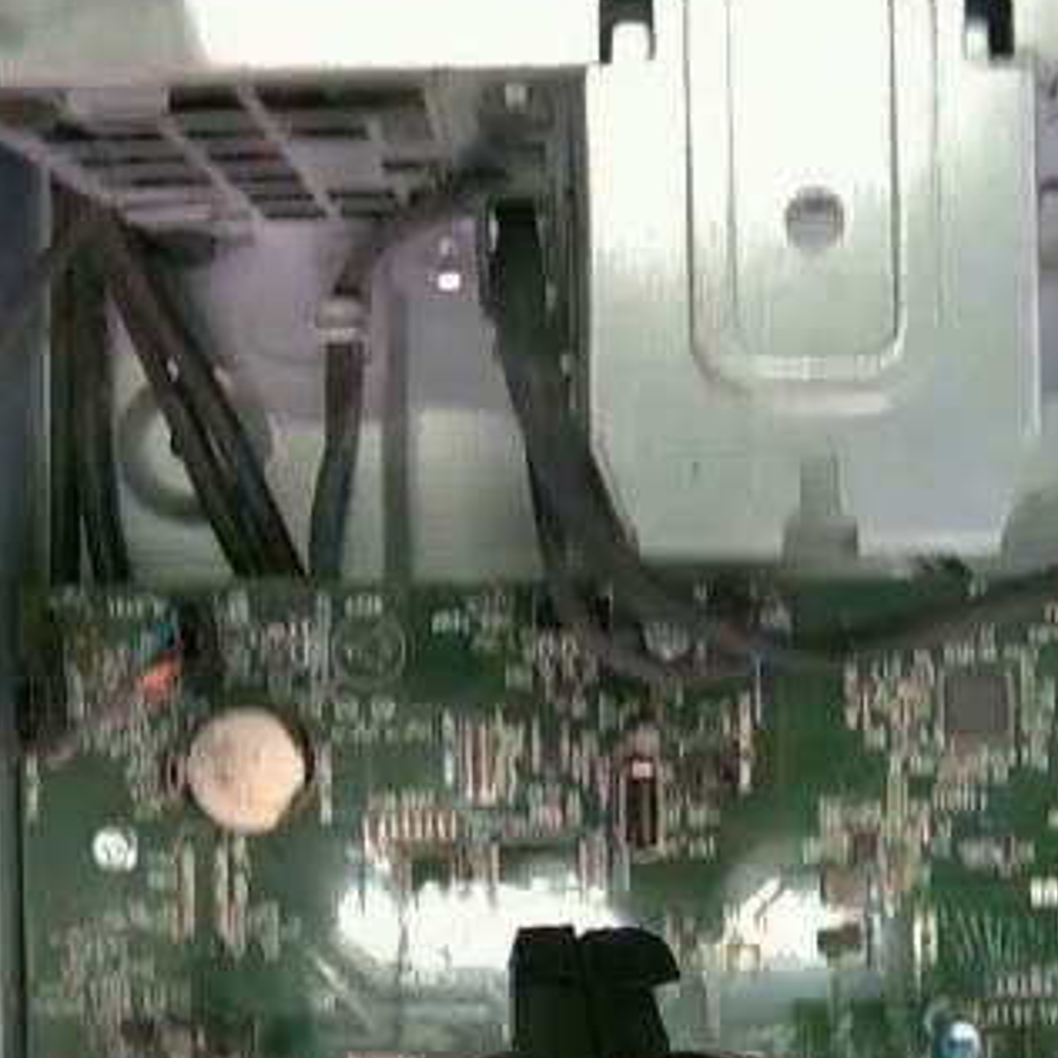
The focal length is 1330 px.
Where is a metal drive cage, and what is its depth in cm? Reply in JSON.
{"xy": [808, 162], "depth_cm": 14.2}
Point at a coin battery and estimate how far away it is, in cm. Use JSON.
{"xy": [242, 768], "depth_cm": 21.9}
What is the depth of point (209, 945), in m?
0.23
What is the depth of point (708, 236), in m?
0.14
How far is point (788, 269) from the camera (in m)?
0.14
